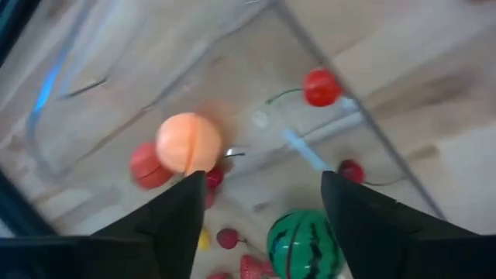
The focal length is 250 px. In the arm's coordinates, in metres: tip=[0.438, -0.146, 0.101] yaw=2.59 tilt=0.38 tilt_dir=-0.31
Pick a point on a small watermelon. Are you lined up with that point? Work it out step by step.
Small watermelon: at (304, 247)
Spot straight below the gripper: (309, 109)
Error right in the picture ≈ 0.016 m
Error up in the picture ≈ -0.084 m
Picture right, in the arm's axes = (cos(yaw), sin(yaw)) = (cos(2.59), sin(2.59)) = (-0.852, 0.524)
Picture up, in the arm's axes = (-sin(yaw), cos(yaw)) = (-0.524, -0.852)
Move = error right × picture right + error up × picture up = 0.016 × (-0.852, 0.524) + (-0.084) × (-0.524, -0.852) = (0.030, 0.080) m
Target = tip + move = (0.438, -0.146) + (0.030, 0.080) = (0.468, -0.066) m
Length of the move = √(0.030² + 0.080²) = 0.085 m
Lined up (within 0.02 m)? 0.085 ≥ 0.02, so no
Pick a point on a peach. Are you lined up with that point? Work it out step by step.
Peach: at (187, 143)
Spot straight below the gripper: (309, 109)
Error right in the picture ≈ -0.080 m
Error up in the picture ≈ -0.021 m
Picture right, in the arm's axes = (cos(yaw), sin(yaw)) = (cos(2.59), sin(2.59)) = (-0.852, 0.524)
Picture up, in the arm's axes = (-sin(yaw), cos(yaw)) = (-0.524, -0.852)
Move = error right × picture right + error up × picture up = -0.080 × (-0.852, 0.524) + (-0.021) × (-0.524, -0.852) = (0.079, -0.024) m
Target = tip + move = (0.438, -0.146) + (0.079, -0.024) = (0.517, -0.170) m
Length of the move = √(0.079² + (-0.024)²) = 0.083 m
Lined up (within 0.02 m)? 0.083 ≥ 0.02, so no
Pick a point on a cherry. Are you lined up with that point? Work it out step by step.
Cherry: at (321, 87)
Spot straight below the gripper: (309, 109)
Error right in the picture ≈ 0.008 m
Error up in the picture ≈ 0.023 m
Picture right, in the arm's axes = (cos(yaw), sin(yaw)) = (cos(2.59), sin(2.59)) = (-0.852, 0.524)
Picture up, in the arm's axes = (-sin(yaw), cos(yaw)) = (-0.524, -0.852)
Move = error right × picture right + error up × picture up = 0.008 × (-0.852, 0.524) + 0.023 × (-0.524, -0.852) = (-0.019, -0.015) m
Target = tip + move = (0.438, -0.146) + (-0.019, -0.015) = (0.419, -0.161) m
Length of the move = √((-0.019)² + (-0.015)²) = 0.024 m
Lined up (within 0.02 m)? 0.024 ≥ 0.02, so no
